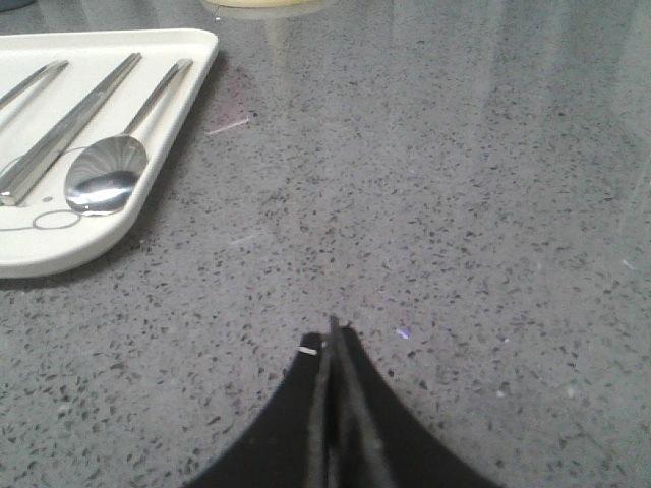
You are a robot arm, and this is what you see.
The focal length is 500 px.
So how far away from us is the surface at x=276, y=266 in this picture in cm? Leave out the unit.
19.1
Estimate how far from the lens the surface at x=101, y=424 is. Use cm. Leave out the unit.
14.3
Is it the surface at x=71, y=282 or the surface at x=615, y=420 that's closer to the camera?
surface at x=615, y=420
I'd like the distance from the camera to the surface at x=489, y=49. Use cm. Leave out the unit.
36.1
